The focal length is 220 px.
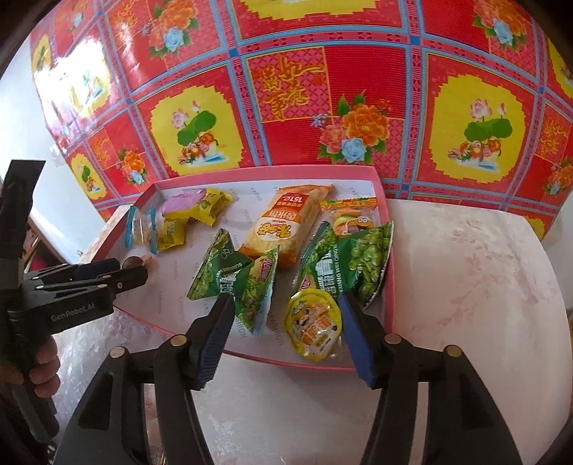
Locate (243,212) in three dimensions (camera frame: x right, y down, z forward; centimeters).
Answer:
(-4.4, -2.8, 22.0)

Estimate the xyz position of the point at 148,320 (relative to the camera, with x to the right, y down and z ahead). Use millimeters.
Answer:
(-118, 69, 151)

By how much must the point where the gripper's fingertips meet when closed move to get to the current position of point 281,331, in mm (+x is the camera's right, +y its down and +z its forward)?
(-5, 22, 4)

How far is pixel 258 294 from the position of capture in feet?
0.419

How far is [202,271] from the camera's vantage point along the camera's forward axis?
0.153 meters

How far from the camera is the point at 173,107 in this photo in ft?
0.586

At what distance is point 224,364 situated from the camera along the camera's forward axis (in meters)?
0.123

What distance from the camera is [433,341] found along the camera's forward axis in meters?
0.107

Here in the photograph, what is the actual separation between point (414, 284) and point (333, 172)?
0.127m

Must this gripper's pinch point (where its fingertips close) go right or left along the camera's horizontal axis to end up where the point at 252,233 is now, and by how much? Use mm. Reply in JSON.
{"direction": "left", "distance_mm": 28}

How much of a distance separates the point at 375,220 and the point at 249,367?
135mm

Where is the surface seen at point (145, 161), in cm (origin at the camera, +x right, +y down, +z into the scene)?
(-19.1, -10.6, 24.0)

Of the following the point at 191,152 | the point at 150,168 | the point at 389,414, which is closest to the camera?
the point at 389,414

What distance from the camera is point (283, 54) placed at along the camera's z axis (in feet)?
0.426

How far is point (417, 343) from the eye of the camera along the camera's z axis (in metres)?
0.110

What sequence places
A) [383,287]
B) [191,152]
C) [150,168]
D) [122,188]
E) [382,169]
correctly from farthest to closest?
[122,188], [150,168], [191,152], [382,169], [383,287]

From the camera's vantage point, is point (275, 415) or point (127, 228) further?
point (127, 228)

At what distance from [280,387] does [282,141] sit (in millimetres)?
201

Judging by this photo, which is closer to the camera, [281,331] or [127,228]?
[281,331]

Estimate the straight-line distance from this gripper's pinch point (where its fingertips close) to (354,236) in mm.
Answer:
56

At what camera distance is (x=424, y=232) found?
0.167 m

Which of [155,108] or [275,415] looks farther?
[155,108]

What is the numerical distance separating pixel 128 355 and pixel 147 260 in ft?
0.521

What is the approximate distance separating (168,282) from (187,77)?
19.6 cm

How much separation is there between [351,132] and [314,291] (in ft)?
0.459

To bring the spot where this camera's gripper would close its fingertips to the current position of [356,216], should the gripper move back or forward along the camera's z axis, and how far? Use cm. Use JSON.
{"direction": "forward", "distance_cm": 3.0}

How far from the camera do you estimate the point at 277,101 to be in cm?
16.4
